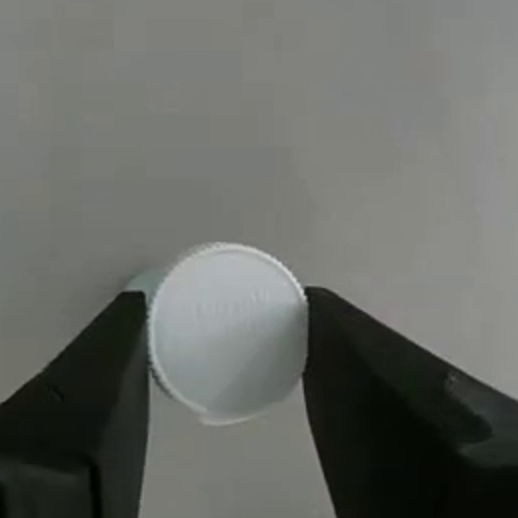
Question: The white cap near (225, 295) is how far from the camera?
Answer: ~8.9 centimeters

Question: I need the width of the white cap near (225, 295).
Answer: ~2.3 centimeters

